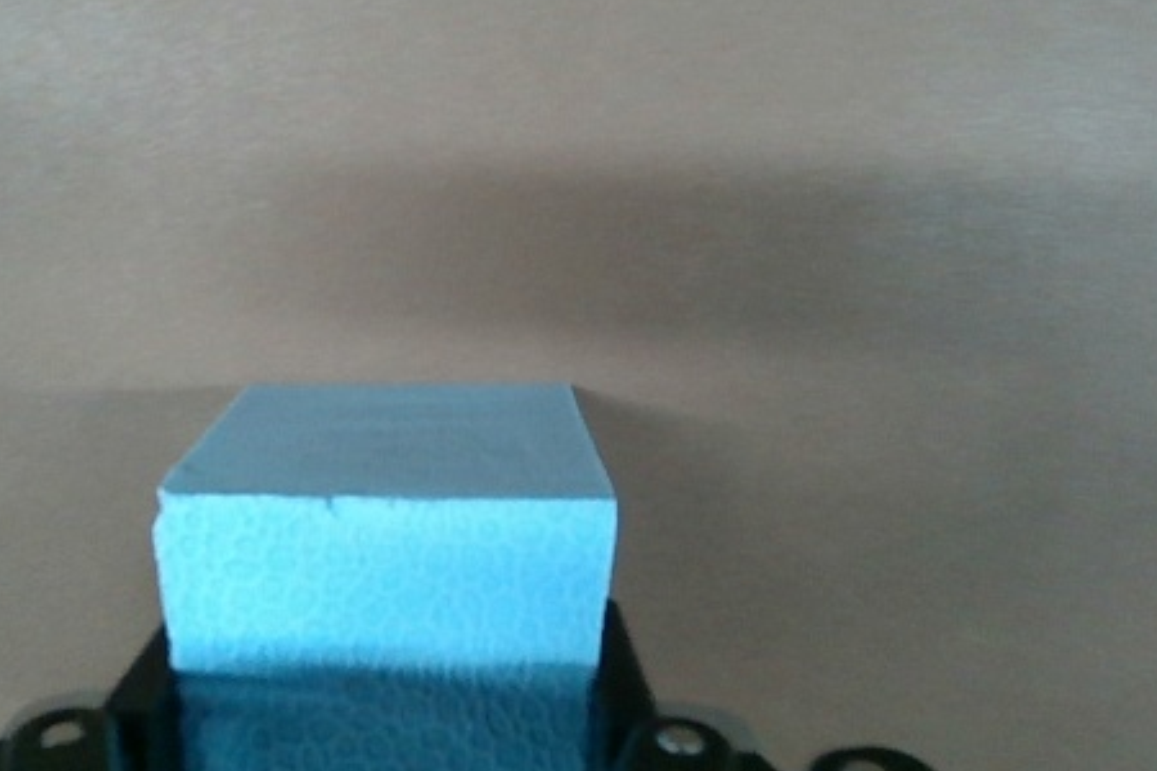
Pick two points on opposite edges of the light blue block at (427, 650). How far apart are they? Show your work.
Real size ≈ 5.7 cm
Edges: (173, 650), (597, 650)
Size in pixels = 597 - 173 = 424 px
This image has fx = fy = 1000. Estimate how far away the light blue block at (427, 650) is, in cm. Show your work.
Distance = focal length · real size / size in pixels = 1000 · 5.7 / 424 = 13.4 cm
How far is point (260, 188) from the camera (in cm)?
17.8
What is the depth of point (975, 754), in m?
0.199
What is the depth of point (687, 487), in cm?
18.9
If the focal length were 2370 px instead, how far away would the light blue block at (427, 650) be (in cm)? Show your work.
Distance = focal length · real size / size in pixels = 2370 · 5.7 / 424 = 31.9 cm
